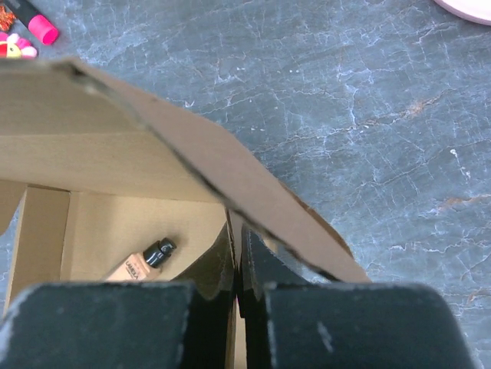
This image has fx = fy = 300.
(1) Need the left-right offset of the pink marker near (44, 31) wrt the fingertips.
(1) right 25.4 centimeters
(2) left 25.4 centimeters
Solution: (2) left 25.4 centimeters
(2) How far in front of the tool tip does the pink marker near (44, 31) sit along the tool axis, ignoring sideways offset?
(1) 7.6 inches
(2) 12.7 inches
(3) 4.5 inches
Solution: (2) 12.7 inches
